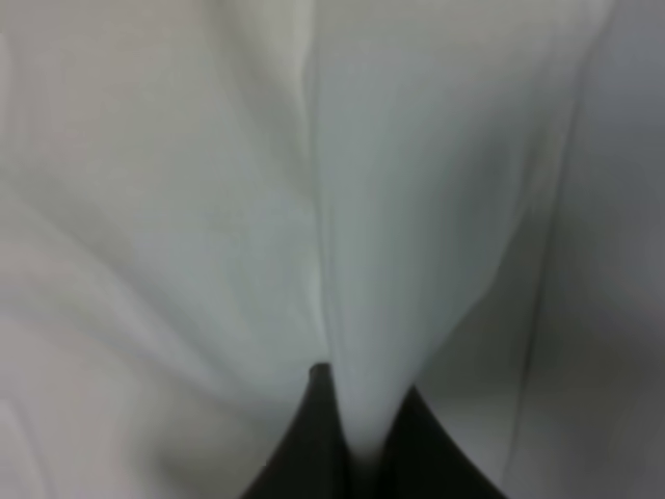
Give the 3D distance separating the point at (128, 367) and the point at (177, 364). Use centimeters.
Looks like 1.6 cm.

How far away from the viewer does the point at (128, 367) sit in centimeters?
Maybe 21.7 cm.

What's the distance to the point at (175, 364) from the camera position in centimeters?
Roughly 21.8 cm from the viewpoint.

